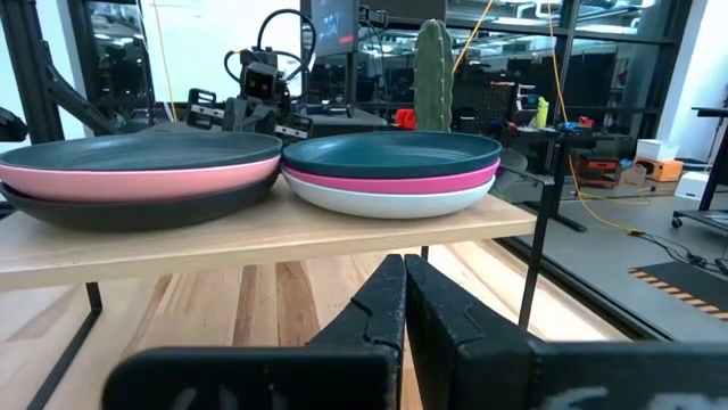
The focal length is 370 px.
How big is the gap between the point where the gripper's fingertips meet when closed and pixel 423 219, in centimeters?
18.2

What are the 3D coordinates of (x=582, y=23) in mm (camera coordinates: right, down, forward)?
(2352, -2015, 4046)

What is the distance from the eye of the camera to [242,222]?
0.27m

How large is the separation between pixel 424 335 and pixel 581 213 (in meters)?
3.75

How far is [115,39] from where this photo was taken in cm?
301.8

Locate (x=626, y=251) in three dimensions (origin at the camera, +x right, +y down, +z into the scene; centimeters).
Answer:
(180.1, 32.6, 257.6)

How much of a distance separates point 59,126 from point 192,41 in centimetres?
250.8

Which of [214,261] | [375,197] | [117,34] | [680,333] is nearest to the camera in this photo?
[214,261]

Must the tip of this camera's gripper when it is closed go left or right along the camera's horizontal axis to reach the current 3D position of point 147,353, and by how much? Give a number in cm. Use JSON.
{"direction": "left", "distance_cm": 3.2}

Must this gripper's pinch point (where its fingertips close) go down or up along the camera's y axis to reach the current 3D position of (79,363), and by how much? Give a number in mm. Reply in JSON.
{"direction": "down", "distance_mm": 123}

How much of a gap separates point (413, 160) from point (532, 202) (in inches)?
136.42

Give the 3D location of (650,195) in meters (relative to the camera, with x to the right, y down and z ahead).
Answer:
(3.009, -0.104, 3.930)

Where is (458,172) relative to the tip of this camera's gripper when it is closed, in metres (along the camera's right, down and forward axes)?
(0.053, -0.042, 0.157)

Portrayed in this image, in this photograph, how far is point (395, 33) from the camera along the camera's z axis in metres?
3.48

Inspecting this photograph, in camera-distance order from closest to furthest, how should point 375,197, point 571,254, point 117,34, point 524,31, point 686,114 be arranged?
1. point 375,197
2. point 571,254
3. point 117,34
4. point 524,31
5. point 686,114

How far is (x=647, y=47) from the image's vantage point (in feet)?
14.18

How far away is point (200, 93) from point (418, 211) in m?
0.44

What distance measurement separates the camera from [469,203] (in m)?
0.28

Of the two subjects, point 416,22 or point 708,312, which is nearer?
point 708,312

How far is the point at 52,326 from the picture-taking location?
0.37 metres

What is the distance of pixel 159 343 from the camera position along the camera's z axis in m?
0.35

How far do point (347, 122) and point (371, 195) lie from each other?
0.83 meters

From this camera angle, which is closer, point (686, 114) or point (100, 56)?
point (100, 56)

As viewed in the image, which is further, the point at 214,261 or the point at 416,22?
the point at 416,22

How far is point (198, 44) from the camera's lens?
2.74m

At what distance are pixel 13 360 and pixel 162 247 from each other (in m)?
0.24

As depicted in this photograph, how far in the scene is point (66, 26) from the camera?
2.92 metres
